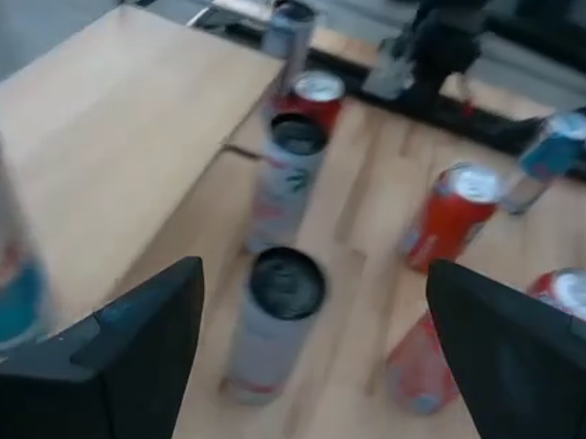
(1) On a centred gripper, which side is a bumper pad against the red can at x=459, y=207 least needed, right or left?
Solution: left
(2) Reading the image from its left edge, does the red can at x=459, y=207 come later than the silver can at x=297, y=137?
Solution: yes
(3) If the screen darkens row by row starting at the top, which of the red can at x=459, y=207 or the silver can at x=297, y=137 goes dark first?
Solution: the silver can
